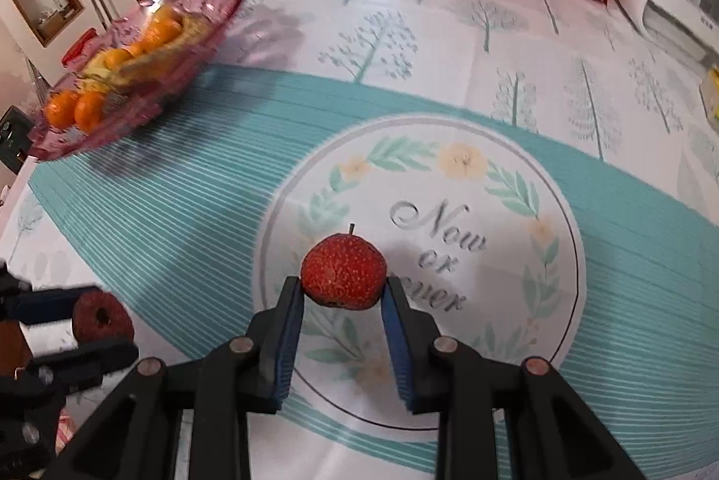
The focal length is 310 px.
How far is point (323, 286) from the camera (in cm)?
10.9
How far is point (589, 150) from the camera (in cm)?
18.1
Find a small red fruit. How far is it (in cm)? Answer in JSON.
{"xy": [341, 270], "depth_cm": 10.8}
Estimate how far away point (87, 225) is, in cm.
21.0
